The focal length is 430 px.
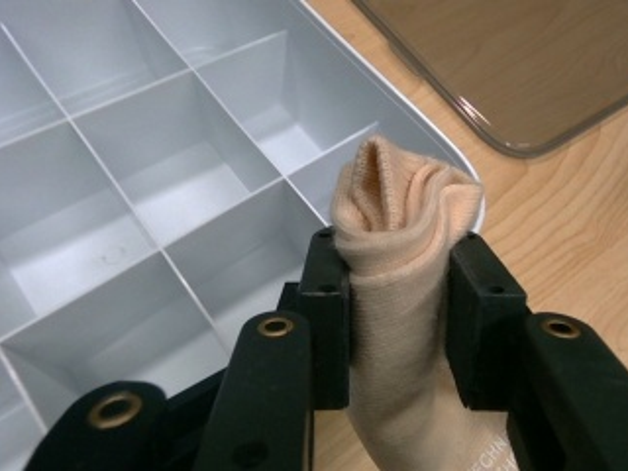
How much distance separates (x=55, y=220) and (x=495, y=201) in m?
0.26

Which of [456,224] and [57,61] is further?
[57,61]

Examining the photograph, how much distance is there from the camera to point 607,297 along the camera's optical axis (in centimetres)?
24.4

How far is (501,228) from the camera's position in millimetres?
260

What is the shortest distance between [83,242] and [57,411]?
0.10m

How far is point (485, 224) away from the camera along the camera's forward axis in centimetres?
26.0

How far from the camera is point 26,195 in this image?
218 mm

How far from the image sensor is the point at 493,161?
0.28 meters

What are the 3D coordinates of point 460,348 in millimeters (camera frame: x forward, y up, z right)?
(82, -22, 29)

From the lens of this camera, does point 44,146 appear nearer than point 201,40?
Yes

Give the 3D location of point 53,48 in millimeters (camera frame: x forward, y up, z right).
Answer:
(247, 103, -142)

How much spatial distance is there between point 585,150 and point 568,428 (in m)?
0.31

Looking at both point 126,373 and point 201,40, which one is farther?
point 201,40

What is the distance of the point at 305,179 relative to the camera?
0.21 meters

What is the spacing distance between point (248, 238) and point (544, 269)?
17.8 cm

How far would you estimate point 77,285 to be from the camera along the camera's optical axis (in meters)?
0.22

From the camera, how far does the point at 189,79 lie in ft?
0.73
